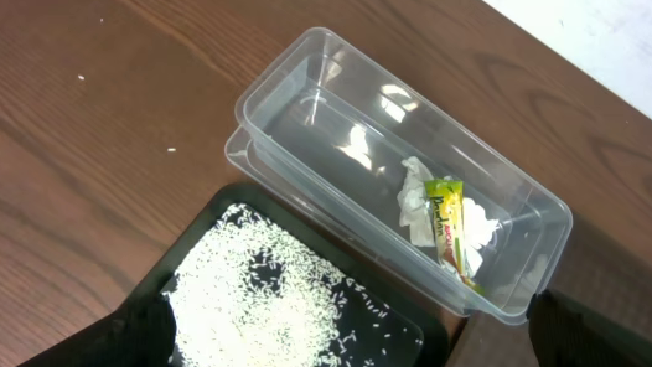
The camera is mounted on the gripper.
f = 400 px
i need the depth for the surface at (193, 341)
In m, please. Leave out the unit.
0.386

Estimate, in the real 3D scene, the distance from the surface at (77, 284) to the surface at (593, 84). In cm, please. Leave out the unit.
70.1

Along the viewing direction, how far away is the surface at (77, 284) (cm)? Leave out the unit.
39.0

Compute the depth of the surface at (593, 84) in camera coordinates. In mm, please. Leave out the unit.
573

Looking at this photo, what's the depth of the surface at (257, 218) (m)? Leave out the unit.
0.431

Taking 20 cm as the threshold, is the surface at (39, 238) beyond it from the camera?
Yes

